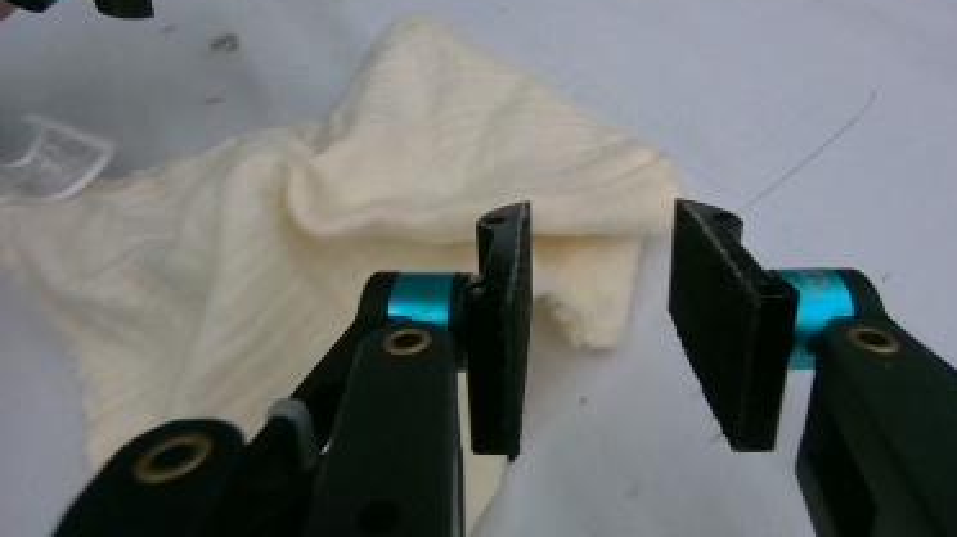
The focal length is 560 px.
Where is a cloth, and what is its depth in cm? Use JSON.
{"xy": [358, 196], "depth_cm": 20.7}
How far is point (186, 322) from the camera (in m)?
0.22
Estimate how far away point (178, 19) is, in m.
0.37
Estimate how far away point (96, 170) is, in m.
0.29
